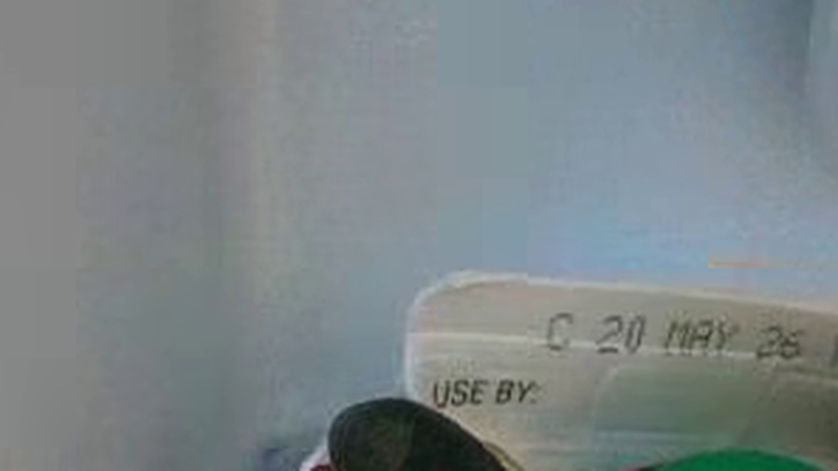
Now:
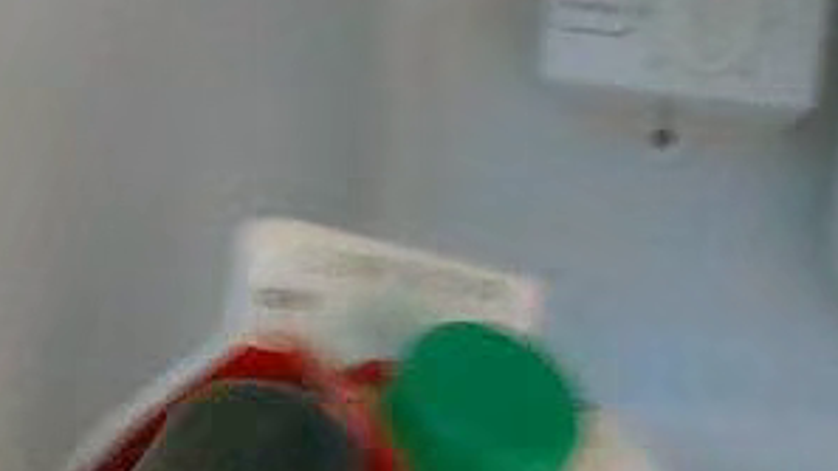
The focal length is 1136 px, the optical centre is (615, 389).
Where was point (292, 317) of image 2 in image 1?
moved
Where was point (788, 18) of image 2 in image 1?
out of view
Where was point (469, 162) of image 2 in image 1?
[345, 1]
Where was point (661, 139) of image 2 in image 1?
out of view
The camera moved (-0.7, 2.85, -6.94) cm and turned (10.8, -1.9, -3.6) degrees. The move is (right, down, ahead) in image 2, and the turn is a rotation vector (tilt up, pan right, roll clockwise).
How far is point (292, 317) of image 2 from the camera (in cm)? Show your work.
In image 1: it moved, so can't triangulate
Estimated depth ≈ 15.2 cm
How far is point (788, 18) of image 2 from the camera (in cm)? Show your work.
In image 1: out of view, so can't triangulate
Estimated depth ≈ 34.0 cm
